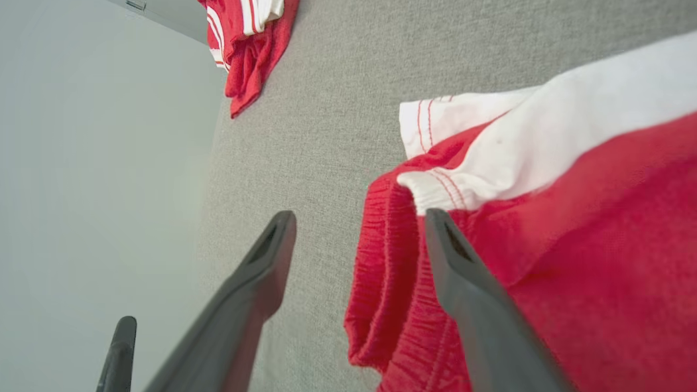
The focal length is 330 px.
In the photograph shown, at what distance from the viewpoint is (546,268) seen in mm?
114

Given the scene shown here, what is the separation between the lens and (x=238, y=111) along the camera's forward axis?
381mm

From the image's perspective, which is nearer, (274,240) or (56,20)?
(274,240)

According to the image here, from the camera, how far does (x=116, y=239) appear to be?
76.7 centimetres

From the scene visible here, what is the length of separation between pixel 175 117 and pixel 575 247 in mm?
883

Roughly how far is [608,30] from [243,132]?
33.0 centimetres

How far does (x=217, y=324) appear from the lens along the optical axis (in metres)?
0.07

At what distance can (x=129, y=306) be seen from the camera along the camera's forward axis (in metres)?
0.81

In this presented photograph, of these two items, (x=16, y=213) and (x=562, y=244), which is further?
(x=16, y=213)

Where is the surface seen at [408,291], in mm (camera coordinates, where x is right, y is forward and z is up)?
(25, 137, -40)

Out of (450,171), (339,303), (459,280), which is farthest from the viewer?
(339,303)

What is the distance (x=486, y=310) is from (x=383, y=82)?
17.4 centimetres

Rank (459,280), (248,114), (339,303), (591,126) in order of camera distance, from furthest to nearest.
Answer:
(248,114)
(339,303)
(591,126)
(459,280)

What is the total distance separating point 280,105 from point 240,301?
263 mm

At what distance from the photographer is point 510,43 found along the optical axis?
15.6 centimetres

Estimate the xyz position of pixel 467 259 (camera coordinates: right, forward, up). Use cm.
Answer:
(3.1, 8.6, -1.7)

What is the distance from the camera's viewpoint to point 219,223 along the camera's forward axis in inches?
15.04

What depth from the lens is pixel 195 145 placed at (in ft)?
2.77

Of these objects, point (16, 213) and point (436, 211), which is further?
point (16, 213)

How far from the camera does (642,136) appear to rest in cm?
9.5

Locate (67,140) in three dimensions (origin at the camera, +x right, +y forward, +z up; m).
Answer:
(-0.596, 0.676, 0.117)

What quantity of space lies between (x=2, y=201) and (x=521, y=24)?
2.989ft

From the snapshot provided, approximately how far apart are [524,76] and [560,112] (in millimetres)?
52
